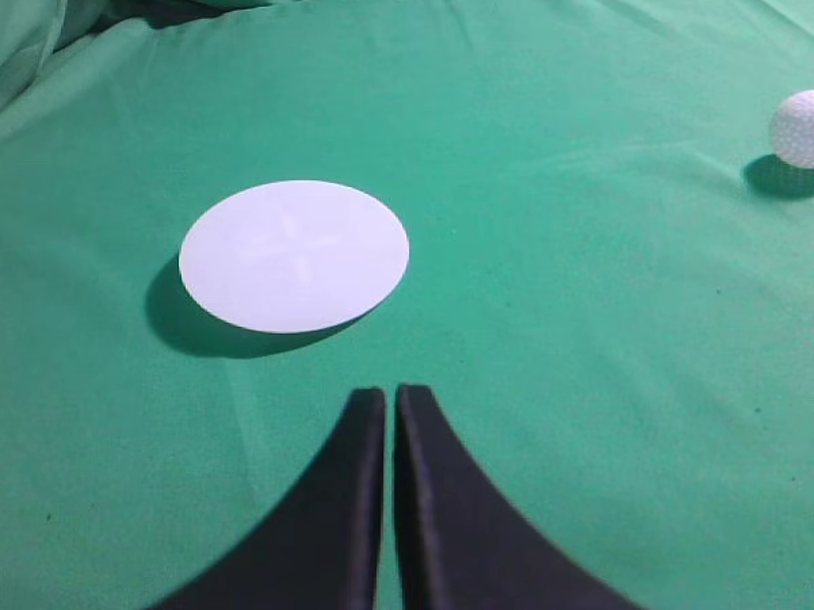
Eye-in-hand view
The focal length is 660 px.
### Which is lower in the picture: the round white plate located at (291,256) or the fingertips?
The fingertips are lower in the picture.

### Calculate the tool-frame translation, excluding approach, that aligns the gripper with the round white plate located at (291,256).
The alignment correction needed for the round white plate located at (291,256) in the tool frame is 5 cm to the left and 5 cm down.

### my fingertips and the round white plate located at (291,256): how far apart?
The gap is 23 cm.

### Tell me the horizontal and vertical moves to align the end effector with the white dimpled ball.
Adjust 20 cm to the right and 2 cm up.

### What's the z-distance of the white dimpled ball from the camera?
It's roughly 33 cm from the lens.

